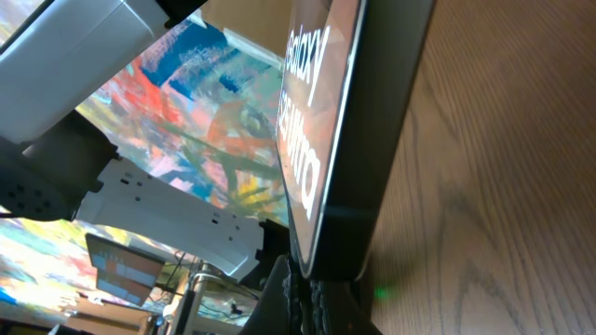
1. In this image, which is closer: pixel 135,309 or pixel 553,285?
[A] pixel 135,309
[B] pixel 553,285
[B]
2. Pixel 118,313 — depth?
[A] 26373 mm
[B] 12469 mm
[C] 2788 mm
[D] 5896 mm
[C]
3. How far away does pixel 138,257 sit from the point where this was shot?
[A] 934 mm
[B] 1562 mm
[B]
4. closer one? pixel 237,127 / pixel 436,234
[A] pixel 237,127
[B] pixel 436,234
[B]
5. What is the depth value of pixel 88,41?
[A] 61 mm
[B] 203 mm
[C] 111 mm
[B]
